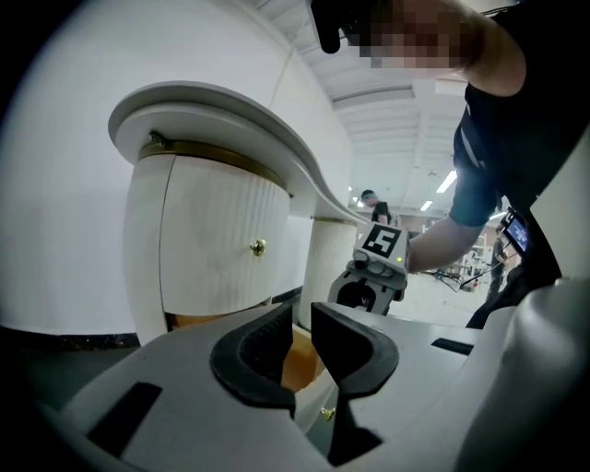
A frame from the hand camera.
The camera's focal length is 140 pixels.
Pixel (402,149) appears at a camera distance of 211 cm.
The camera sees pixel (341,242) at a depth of 79 cm.
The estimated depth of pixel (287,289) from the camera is 127 cm.
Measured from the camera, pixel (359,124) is 187 cm away.
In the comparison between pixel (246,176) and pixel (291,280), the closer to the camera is pixel (246,176).
